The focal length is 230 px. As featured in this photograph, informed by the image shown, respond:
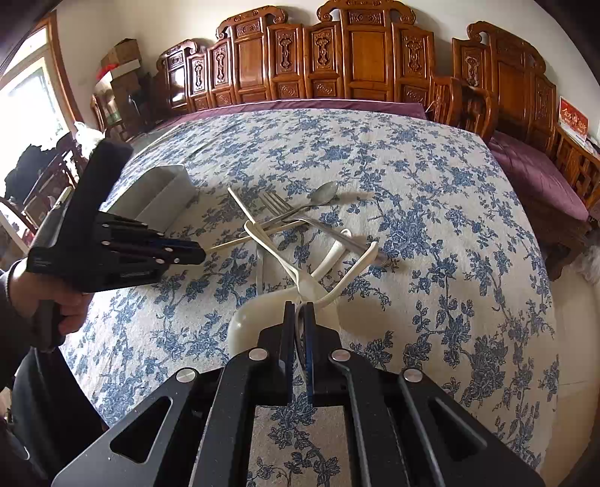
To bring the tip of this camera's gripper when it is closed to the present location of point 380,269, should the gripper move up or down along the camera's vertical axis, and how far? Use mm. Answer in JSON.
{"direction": "up", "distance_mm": 20}

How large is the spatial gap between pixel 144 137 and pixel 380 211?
109.9 centimetres

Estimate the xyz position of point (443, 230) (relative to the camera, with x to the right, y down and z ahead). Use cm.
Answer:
(17.8, -2.8, 24.3)

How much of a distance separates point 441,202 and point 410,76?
1.032 meters

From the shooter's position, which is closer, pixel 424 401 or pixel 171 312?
pixel 424 401

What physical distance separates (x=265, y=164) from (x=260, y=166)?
10 mm

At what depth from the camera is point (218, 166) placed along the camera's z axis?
1.359ft

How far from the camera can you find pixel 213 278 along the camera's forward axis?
0.798 feet

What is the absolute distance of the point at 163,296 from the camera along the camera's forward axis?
235 millimetres

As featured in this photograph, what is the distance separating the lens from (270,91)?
1134mm

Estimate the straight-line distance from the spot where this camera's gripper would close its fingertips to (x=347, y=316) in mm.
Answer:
82

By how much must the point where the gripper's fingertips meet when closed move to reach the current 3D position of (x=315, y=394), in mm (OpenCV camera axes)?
(5, 10, -64)

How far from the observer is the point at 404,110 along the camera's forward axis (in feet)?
2.680

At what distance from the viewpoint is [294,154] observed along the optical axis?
39.5 centimetres

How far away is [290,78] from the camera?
3.419 feet

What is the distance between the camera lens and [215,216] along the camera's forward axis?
31.2cm

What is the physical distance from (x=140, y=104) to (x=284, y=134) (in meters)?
1.741

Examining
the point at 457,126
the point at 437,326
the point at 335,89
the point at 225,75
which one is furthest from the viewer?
the point at 225,75

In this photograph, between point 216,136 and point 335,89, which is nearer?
point 216,136

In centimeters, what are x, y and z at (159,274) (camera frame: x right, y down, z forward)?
(-11.4, 1.7, 16.5)

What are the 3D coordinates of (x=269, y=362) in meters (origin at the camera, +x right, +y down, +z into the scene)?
(-0.011, 0.042, 0.080)

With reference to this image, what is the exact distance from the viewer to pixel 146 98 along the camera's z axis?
130.8cm

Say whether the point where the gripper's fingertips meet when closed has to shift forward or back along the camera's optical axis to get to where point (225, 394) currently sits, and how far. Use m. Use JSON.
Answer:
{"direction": "back", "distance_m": 0.070}

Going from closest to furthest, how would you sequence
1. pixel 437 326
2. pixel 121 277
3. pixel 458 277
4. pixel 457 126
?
pixel 121 277 < pixel 437 326 < pixel 458 277 < pixel 457 126

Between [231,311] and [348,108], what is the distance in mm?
1016

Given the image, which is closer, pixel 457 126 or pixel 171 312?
pixel 171 312

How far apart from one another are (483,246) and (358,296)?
0.589ft
